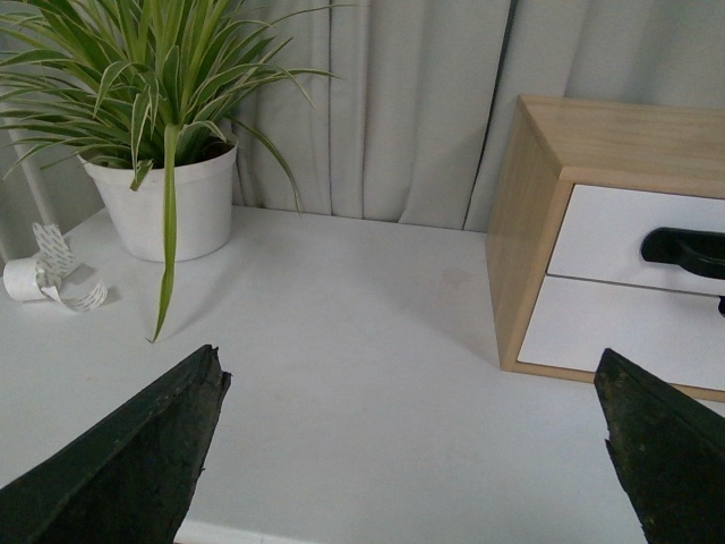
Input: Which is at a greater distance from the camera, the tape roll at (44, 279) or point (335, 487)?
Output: tape roll at (44, 279)
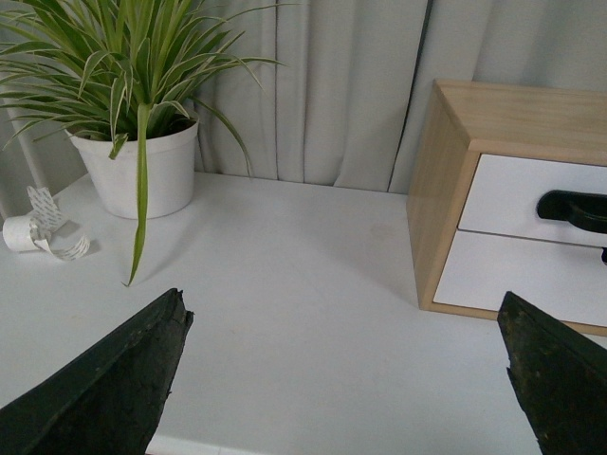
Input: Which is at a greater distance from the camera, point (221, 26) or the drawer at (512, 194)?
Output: point (221, 26)
